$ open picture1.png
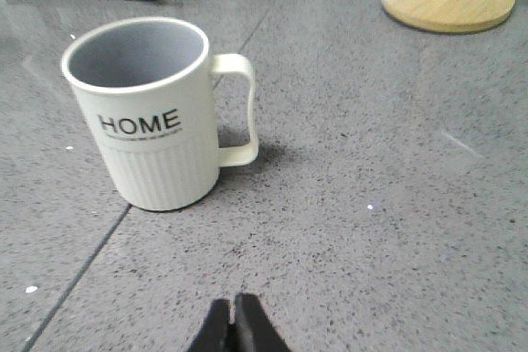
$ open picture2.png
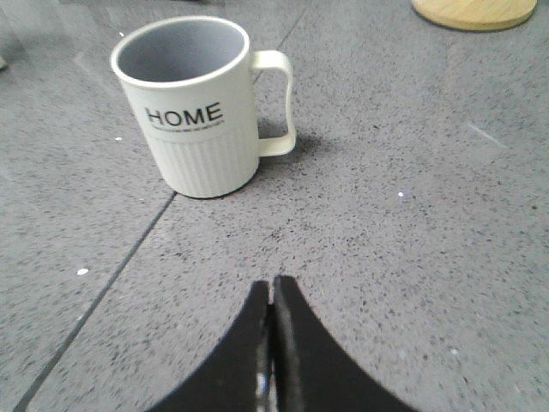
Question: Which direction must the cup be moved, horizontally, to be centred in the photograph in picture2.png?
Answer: right

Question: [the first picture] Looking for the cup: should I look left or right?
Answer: left

